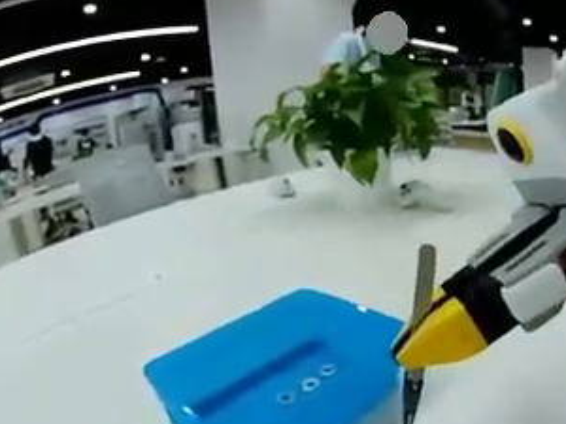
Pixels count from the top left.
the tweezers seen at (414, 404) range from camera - 0.199 m
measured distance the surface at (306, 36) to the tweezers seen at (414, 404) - 3.252 m
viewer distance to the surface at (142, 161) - 1.884 m
